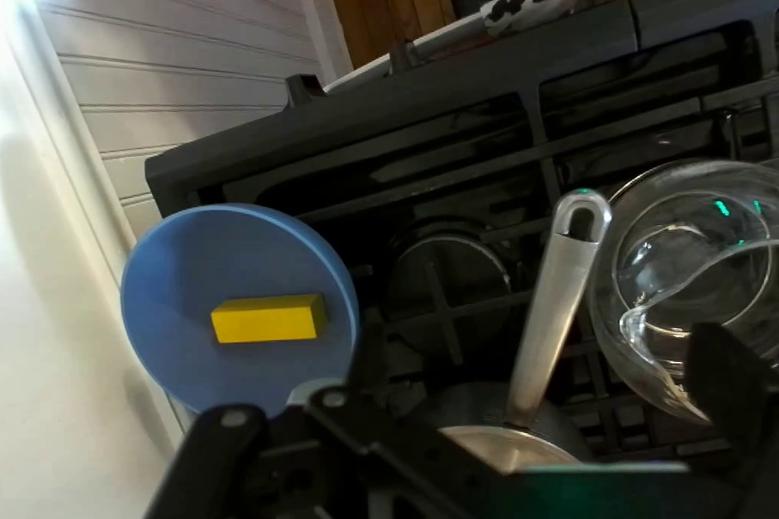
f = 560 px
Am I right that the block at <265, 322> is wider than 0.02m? Yep
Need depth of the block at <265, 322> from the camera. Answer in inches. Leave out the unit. 16.7
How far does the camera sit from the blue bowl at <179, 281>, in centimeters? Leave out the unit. 42.9
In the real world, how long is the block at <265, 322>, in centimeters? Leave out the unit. 8.8
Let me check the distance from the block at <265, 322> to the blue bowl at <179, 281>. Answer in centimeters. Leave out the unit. 7.4
